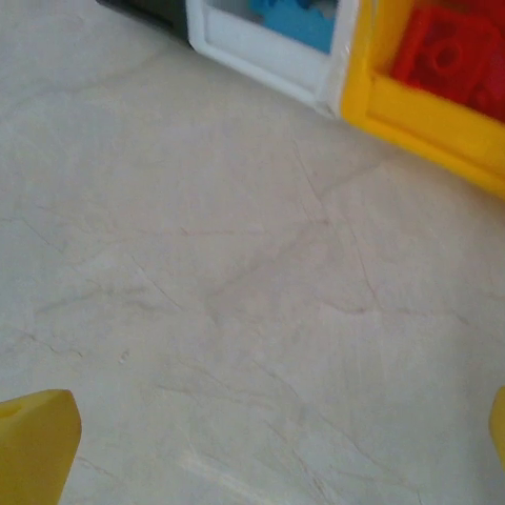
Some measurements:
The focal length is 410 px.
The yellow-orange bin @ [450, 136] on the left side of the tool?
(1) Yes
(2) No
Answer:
(2) No
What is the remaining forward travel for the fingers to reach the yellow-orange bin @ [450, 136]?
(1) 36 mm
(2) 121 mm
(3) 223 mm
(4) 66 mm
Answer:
(2) 121 mm
